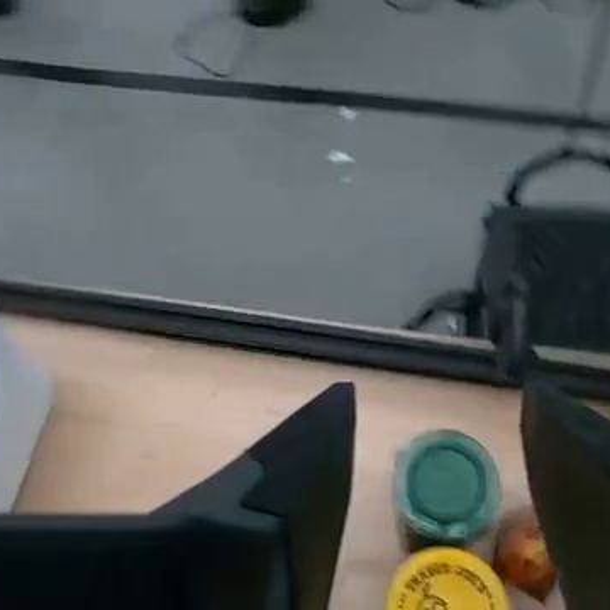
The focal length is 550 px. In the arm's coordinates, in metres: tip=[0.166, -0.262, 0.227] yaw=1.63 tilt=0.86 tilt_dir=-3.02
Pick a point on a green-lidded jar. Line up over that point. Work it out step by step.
Green-lidded jar: pixel (444, 471)
Going straight down, the gripper lands at: (437, 508)
Error right in the image ≈ 0.004 m
Error up in the image ≈ 0.015 m
Image right, in the arm's axes = (cos(yaw), sin(yaw)) = (cos(1.63), sin(1.63)) = (-0.059, 0.998)
Image up, in the arm's axes = (-sin(yaw), cos(yaw)) = (-0.998, -0.059)
Move = error right · image right + error up · image up = 0.004 · (-0.059, 0.998) + 0.015 · (-0.998, -0.059) = (-0.015, 0.003) m
Target = tip + move = (0.166, -0.262) + (-0.015, 0.003) = (0.151, -0.259) m
Distance to move = √((-0.015)² + 0.003²) = 0.015 m
Lined up already (within 0.02 m)? 0.015 < 0.02, so yes
